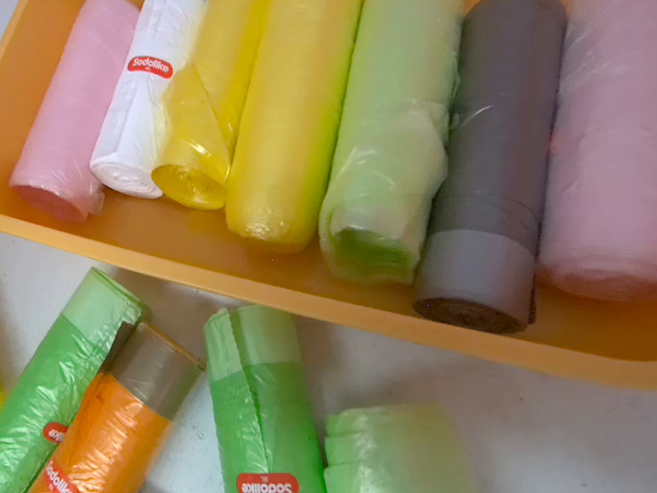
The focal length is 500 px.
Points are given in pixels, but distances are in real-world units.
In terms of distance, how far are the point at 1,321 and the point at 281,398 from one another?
0.20m

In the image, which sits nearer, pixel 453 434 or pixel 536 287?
pixel 453 434

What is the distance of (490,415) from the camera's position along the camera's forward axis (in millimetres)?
252

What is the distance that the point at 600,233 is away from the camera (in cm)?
23.5

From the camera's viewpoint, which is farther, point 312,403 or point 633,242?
point 312,403

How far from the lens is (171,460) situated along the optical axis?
0.800 feet

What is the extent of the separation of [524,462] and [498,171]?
116mm

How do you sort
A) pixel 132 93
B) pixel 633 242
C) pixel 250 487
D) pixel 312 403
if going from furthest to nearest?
pixel 132 93 → pixel 312 403 → pixel 633 242 → pixel 250 487

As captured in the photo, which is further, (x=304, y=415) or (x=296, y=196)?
(x=296, y=196)

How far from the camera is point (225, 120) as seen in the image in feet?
0.87

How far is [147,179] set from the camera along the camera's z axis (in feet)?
0.91

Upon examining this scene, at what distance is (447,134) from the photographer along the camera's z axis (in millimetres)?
256

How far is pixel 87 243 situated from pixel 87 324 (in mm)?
48

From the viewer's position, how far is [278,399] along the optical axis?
0.713 ft

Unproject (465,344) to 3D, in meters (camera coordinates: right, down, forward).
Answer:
(0.043, 0.031, 0.191)

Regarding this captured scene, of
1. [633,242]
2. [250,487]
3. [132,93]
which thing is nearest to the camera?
[250,487]

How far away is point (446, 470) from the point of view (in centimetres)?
20.4

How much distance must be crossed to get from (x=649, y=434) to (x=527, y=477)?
4.8cm

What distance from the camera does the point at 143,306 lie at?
0.812 ft

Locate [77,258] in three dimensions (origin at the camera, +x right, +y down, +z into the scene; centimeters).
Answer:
(-15.8, 0.7, 28.8)

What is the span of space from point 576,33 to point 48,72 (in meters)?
0.29

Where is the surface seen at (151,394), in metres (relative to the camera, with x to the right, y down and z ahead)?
(-0.081, 0.064, 0.218)

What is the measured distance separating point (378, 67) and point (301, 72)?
0.121ft
